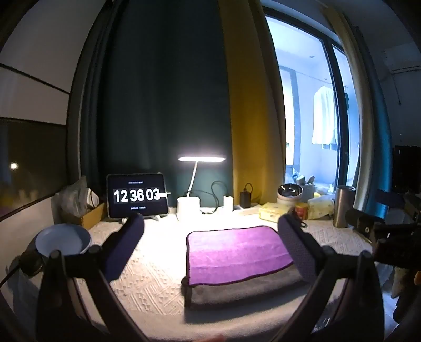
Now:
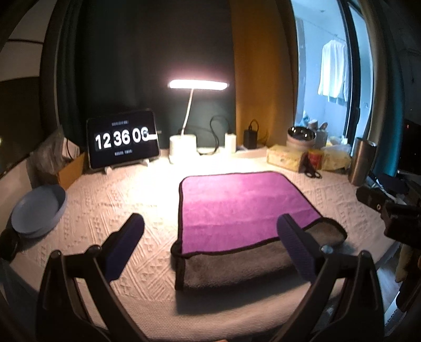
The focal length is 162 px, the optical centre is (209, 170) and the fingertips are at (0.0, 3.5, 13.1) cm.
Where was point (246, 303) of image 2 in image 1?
[235, 316]
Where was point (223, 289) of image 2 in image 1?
[218, 307]
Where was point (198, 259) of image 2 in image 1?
[201, 287]
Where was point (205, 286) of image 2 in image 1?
[206, 303]
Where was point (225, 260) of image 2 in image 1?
[220, 289]
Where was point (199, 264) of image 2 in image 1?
[202, 290]
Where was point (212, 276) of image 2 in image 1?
[211, 297]
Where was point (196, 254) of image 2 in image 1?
[200, 284]
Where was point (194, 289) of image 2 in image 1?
[198, 305]
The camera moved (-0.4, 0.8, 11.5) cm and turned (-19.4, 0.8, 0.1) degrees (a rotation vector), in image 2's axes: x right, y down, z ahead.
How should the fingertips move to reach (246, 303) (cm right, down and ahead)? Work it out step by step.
Same point in image 1: (235, 316)
Lens distortion: too large to triangulate
Depth by eye ≈ 14.9 cm
Right of the camera ≈ 4.7 cm
Down from the camera ≈ 16.9 cm
Offset = (right, down, depth) − fingertips = (4.7, 16.9, 14.9) − (0.0, 3.5, 13.1) = (4.7, 13.4, 1.8) cm
Would closing now pinch that exact spot? no
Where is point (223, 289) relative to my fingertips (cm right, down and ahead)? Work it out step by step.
Same point in image 1: (218, 307)
Lens distortion: too large to triangulate
Depth by eye ≈ 16.0 cm
Right of the camera ≈ 1.8 cm
Down from the camera ≈ 14.9 cm
Offset = (right, down, depth) − fingertips = (1.8, 14.9, 16.0) − (0.0, 3.5, 13.1) = (1.8, 11.4, 2.9) cm
Would closing now pinch that exact spot? no
